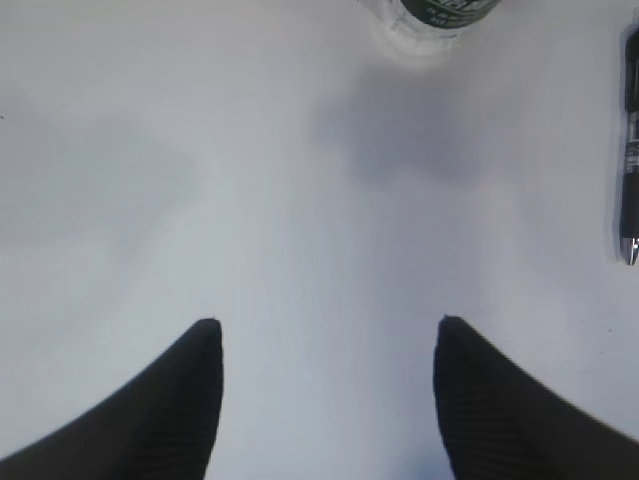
To grab the pen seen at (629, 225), do I steer left or right? For the pen, it's right.
From the tips of the fingers, how far forward along the approach axis is the pen? No need to be exact. Approx. 158 mm.
